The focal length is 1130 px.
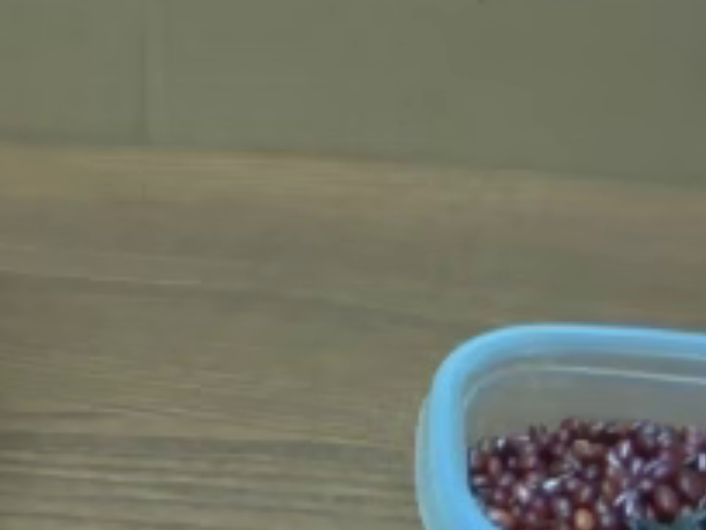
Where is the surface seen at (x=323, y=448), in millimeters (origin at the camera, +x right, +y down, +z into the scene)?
(-13, 65, 414)

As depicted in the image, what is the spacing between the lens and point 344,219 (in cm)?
57.3

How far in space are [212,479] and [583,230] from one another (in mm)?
261

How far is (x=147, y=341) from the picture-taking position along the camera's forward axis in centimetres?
46.4

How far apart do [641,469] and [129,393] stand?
0.612 feet

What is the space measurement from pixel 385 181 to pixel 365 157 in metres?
0.028

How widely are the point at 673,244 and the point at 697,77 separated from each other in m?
0.094

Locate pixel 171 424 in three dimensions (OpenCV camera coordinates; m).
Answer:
(-0.068, 0.059, 0.417)

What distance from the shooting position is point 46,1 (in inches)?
23.90

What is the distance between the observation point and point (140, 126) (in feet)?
2.094

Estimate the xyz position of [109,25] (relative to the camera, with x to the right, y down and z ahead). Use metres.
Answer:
(-0.136, -0.134, 0.612)

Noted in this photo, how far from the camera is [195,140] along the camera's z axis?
0.640 m

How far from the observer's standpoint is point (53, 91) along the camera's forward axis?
631 mm

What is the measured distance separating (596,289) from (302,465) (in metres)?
0.185

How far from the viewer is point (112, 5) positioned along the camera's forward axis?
1.986 feet

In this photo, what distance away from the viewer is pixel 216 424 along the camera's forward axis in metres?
0.419

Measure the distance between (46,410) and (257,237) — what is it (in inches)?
6.53

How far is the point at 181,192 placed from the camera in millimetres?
589
